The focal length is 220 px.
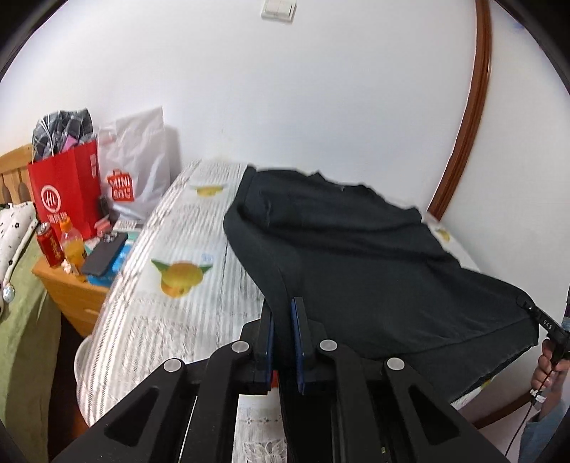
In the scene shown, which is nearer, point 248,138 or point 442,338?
point 442,338

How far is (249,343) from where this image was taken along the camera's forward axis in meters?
0.08

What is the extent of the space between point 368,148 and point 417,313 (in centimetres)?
57.6

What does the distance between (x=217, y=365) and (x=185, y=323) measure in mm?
176

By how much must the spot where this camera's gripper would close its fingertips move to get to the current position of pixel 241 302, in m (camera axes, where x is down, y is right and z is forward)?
(0.033, -0.048, 0.126)

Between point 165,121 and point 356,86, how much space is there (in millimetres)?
592

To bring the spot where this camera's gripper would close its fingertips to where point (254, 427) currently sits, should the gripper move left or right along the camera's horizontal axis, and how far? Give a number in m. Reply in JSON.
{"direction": "left", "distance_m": 0.024}

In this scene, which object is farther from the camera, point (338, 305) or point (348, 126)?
point (348, 126)

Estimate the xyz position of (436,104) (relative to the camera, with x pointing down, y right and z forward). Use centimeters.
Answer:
(-52.9, 57.6, 52.5)

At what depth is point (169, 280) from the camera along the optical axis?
254 millimetres

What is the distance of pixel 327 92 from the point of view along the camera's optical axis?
1.710 ft

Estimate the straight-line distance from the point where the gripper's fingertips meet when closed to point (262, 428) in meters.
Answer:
0.13

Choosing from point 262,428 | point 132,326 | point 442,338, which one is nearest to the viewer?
point 262,428

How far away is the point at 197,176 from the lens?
49.5 cm

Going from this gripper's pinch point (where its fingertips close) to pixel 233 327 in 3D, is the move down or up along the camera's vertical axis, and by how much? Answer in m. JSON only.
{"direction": "down", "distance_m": 0.055}

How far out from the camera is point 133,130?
0.41 meters

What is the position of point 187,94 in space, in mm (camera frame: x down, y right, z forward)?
(-441, -271, 477)

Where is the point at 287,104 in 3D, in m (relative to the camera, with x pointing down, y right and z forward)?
(-0.413, 0.017, 0.540)

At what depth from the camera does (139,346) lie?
174mm

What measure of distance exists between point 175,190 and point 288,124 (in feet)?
1.24

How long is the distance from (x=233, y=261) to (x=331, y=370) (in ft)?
0.84

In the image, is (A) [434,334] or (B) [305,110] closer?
(A) [434,334]

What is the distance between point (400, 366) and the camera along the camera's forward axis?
0.199 ft

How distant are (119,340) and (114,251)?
0.987 ft

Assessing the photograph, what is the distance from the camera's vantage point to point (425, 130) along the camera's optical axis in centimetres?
59.9

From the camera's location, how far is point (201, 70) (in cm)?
43.8

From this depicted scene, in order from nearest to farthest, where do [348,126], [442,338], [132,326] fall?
1. [132,326]
2. [442,338]
3. [348,126]
